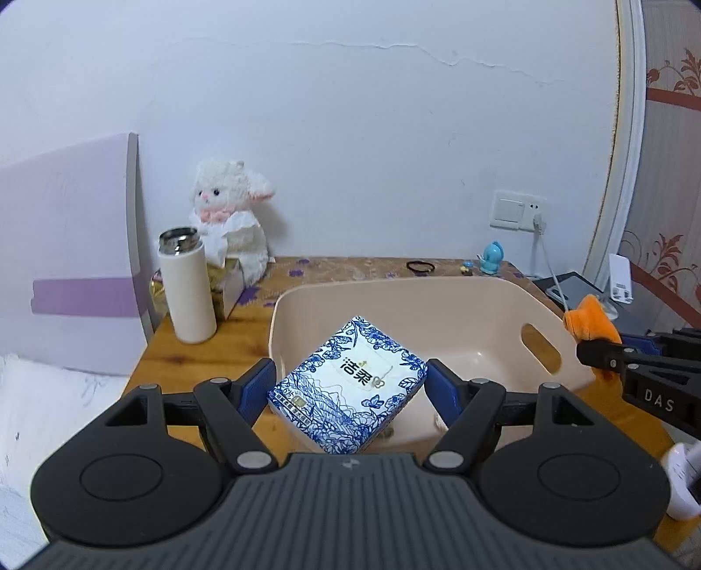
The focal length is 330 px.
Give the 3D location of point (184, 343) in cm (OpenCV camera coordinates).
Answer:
(-23.9, 8.2, 41.6)

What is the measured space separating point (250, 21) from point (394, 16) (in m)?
0.275

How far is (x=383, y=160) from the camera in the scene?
24.38 inches

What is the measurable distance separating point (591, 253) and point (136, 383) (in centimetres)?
112.1

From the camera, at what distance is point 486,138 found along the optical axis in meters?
0.614

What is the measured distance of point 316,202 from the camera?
0.645 m

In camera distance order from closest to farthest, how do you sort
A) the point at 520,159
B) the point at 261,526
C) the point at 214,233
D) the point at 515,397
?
the point at 261,526 → the point at 515,397 → the point at 214,233 → the point at 520,159

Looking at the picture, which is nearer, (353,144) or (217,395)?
(217,395)

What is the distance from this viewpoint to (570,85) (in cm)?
55.2

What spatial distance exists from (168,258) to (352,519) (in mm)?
387

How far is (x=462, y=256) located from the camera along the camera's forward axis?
748 mm

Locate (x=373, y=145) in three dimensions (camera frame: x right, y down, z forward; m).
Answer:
(0.042, -0.275, 0.602)

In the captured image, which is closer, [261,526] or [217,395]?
[261,526]

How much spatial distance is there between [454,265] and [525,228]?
0.228 meters

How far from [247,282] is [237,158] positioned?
248mm

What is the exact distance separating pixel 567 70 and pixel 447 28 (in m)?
0.332

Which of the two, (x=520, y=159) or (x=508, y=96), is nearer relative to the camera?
(x=508, y=96)

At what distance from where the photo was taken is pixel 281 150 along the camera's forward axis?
0.583m

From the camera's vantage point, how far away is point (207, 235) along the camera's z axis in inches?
18.83

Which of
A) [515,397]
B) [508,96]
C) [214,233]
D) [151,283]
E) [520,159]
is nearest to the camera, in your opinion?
[515,397]

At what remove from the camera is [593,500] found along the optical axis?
0.038 m

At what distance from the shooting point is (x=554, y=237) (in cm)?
75.7

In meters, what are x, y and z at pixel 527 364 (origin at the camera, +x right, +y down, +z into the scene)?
(0.215, 0.097, 0.351)
